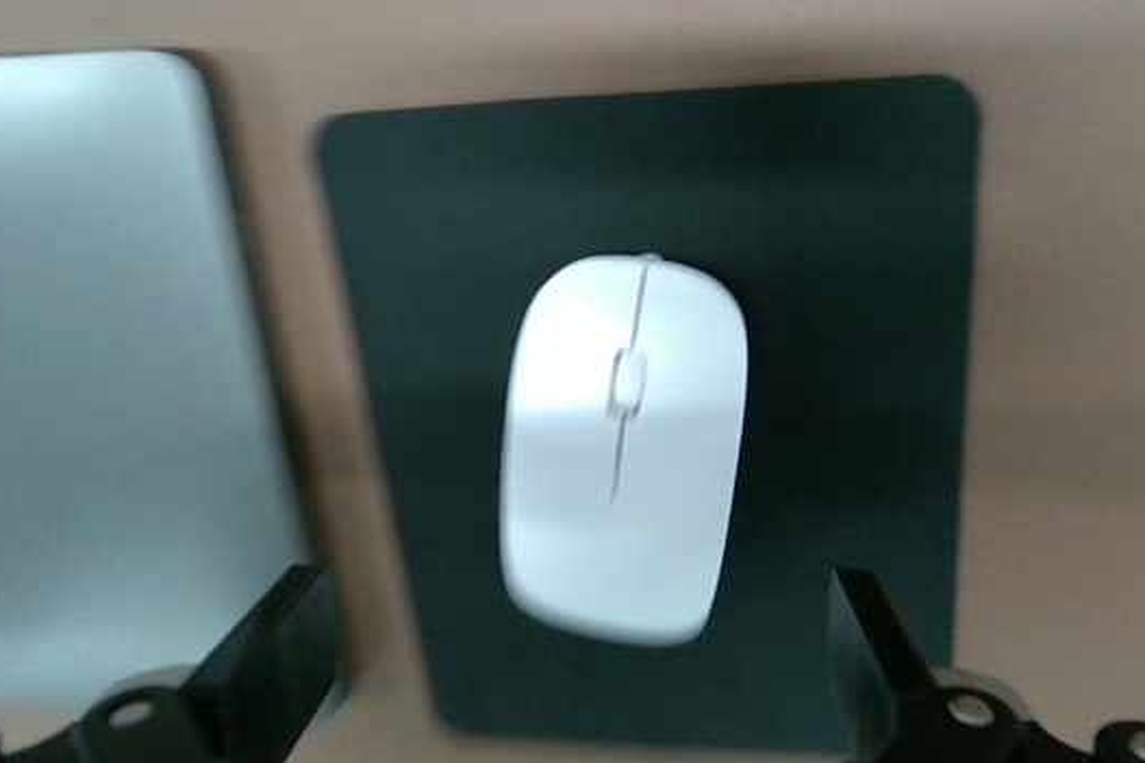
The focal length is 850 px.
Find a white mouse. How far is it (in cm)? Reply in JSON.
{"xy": [628, 446], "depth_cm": 22.0}
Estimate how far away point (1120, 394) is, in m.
0.210
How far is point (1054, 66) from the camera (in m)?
0.186
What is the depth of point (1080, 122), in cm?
18.9
